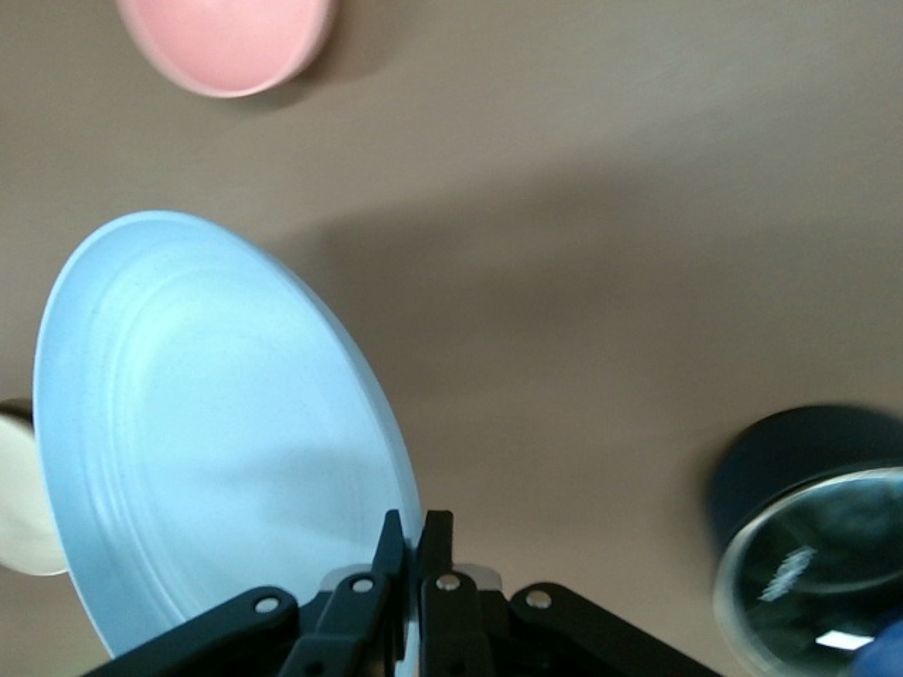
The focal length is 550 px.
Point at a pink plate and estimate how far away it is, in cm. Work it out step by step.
Position in the image: (217, 48)
Opposite edges: (140, 48), (319, 48)
Span in pixels = 319 - 140 = 179 px
True span: about 11.8 cm
Depth = focal length * true span / span in pixels = 550 * 11.8 / 179 = 36.3 cm
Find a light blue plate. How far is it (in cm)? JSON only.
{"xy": [223, 457], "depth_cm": 20.9}
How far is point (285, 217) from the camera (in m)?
0.418
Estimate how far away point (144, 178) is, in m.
0.439
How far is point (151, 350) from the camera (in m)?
0.210
